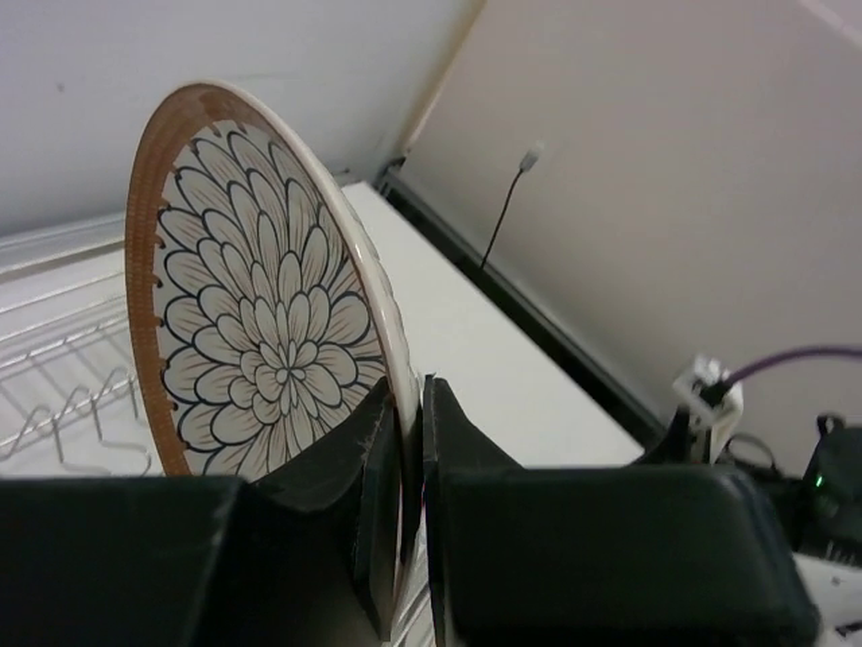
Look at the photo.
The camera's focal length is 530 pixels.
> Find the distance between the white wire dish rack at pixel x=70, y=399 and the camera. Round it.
45 centimetres from the camera.
